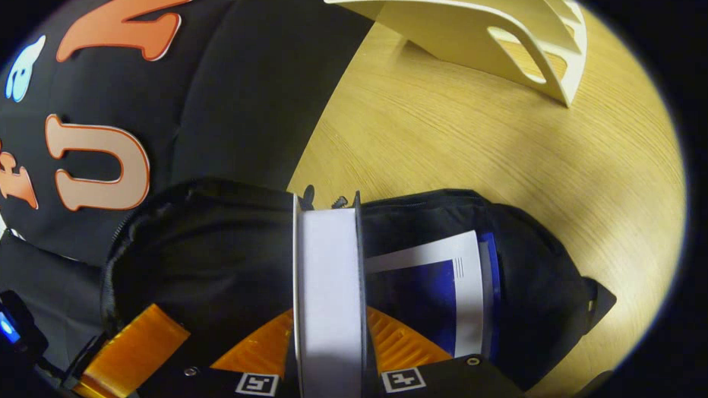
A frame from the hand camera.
Tell me how far it is between pixel x=316, y=384 and the white book @ x=330, y=270. Give it in inches. Leave out the unit.
Answer: 2.8
Would pixel x=251, y=148 be farther from the viewpoint than pixel x=357, y=345? True or false?
Answer: True
i need the depth for the white book @ x=330, y=270
Give it in inches. Leave out the unit.
Answer: 4.6
